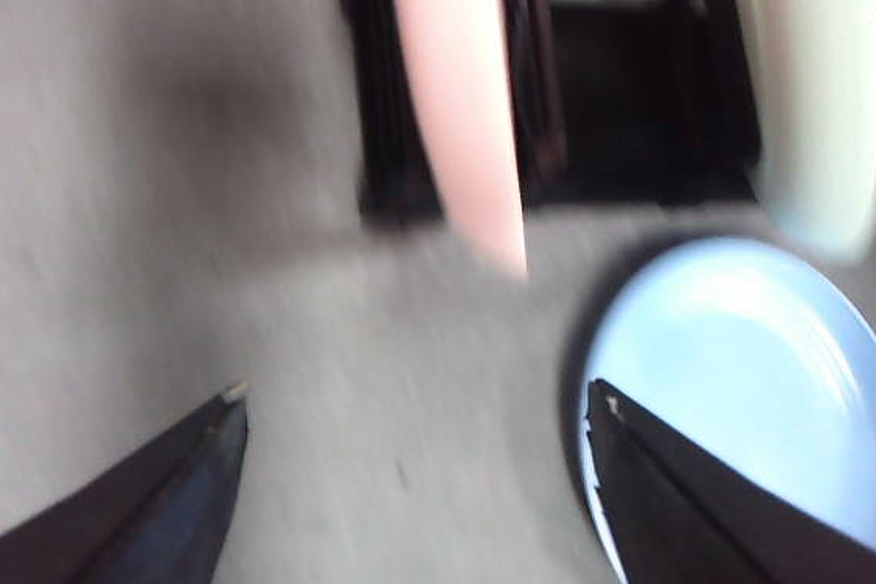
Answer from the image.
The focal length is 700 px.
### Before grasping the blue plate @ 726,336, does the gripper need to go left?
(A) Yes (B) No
(B) No

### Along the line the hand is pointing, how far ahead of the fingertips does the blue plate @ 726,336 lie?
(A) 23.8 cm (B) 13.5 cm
(A) 23.8 cm

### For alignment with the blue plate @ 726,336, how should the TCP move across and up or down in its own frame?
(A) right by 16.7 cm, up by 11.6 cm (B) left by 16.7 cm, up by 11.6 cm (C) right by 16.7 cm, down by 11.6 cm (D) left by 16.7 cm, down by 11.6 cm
(C) right by 16.7 cm, down by 11.6 cm

